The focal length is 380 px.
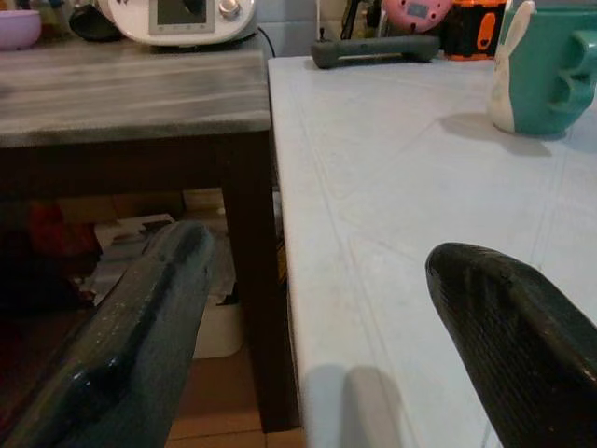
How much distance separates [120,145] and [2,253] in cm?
90.0

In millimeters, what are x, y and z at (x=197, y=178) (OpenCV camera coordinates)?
(-117, -49, 425)

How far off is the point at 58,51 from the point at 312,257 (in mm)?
833

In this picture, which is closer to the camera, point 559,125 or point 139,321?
point 139,321

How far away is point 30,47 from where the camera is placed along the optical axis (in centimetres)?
81.3

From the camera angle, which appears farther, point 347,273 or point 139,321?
point 347,273

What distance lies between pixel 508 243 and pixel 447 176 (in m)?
0.08

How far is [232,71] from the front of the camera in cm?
55.1

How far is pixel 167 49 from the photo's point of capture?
0.73 m

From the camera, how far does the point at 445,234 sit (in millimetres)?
204

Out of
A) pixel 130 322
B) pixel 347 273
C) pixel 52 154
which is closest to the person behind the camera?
pixel 130 322

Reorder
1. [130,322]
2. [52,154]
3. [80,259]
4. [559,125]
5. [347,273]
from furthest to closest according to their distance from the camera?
[80,259]
[52,154]
[559,125]
[347,273]
[130,322]

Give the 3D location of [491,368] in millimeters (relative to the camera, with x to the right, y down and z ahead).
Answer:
(38, 29, 76)

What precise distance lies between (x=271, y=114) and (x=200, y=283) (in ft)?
1.13

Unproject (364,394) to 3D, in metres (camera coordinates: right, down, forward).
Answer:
(0.022, 0.060, 0.133)

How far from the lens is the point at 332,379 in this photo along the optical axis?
138 mm

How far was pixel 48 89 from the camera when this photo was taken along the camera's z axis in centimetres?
50.0

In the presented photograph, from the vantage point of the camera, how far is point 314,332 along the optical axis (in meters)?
0.16

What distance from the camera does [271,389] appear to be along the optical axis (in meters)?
0.74

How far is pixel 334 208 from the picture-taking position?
0.23m

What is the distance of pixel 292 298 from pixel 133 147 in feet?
0.95

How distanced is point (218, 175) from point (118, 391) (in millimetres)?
382

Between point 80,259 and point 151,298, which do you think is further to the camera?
point 80,259
